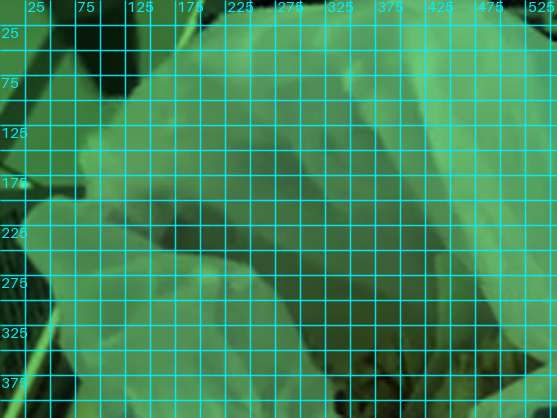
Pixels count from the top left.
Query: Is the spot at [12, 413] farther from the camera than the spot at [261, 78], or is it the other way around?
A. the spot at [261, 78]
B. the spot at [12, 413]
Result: B
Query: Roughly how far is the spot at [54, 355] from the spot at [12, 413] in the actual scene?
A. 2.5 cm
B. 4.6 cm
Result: B
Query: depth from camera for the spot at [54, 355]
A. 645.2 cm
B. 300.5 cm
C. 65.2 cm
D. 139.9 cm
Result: C
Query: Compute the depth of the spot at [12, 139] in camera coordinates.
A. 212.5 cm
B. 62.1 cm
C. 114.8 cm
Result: A
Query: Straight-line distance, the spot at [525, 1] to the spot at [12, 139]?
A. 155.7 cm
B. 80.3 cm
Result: A
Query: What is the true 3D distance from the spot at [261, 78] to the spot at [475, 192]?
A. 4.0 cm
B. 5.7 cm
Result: B
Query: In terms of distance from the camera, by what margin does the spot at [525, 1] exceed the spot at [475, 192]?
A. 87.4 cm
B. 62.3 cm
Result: B
